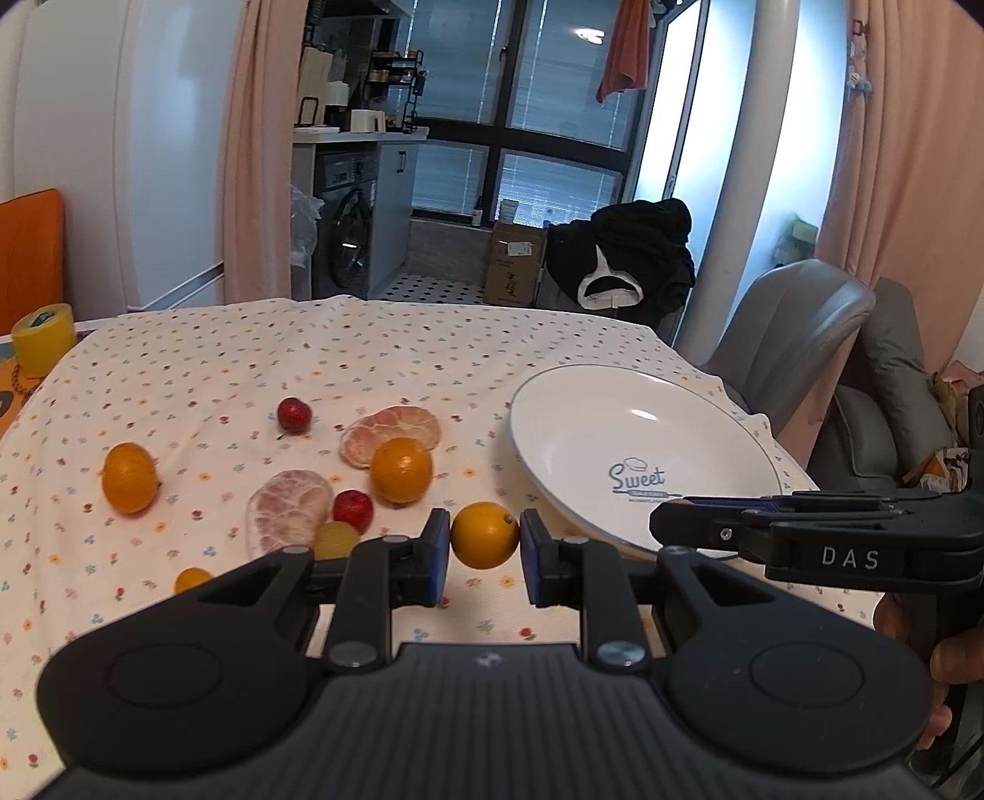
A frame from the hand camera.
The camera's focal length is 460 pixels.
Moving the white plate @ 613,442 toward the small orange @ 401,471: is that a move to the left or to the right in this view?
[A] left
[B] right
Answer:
A
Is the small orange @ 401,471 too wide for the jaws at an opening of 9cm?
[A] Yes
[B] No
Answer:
B
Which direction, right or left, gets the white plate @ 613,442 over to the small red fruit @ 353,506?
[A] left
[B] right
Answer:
A
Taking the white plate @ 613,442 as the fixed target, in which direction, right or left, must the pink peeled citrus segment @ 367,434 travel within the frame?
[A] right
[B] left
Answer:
A
